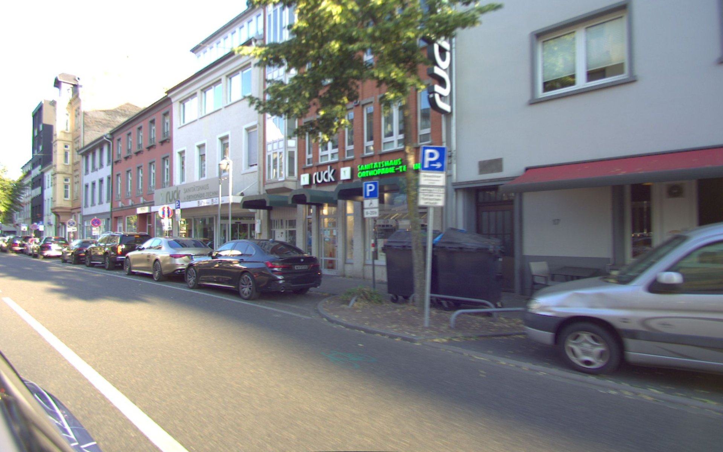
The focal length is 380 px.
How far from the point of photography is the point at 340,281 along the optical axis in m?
12.2

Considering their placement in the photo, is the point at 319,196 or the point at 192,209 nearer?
the point at 319,196

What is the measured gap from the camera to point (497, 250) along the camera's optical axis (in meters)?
6.91

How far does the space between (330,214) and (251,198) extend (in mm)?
3249

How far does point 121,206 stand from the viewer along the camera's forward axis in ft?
94.6

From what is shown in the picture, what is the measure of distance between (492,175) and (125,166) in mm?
28631

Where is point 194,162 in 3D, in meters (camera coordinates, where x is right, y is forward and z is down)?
(-9.03, 20.96, -3.37)

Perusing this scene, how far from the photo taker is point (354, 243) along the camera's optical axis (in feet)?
43.0

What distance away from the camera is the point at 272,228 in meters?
16.1

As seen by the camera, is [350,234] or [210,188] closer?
[350,234]

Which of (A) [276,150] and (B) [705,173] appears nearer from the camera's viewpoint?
(B) [705,173]

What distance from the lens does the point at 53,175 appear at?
46990 mm

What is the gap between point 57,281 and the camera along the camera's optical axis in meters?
12.2

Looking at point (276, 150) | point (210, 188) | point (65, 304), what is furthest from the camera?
point (210, 188)

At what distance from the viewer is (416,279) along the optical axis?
8.02m

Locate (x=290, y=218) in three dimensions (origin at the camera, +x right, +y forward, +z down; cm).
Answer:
(-263, 1519, -25)

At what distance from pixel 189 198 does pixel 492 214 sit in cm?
1468

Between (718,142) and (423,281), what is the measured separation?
5820 mm

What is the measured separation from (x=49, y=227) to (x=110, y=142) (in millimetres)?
26086

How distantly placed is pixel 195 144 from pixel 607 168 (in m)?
19.6

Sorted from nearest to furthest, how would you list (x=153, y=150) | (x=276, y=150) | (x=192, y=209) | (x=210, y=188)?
1. (x=276, y=150)
2. (x=210, y=188)
3. (x=192, y=209)
4. (x=153, y=150)

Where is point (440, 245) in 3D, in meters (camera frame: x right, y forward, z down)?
(1.80, 8.02, 0.44)

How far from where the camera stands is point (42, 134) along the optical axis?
167ft
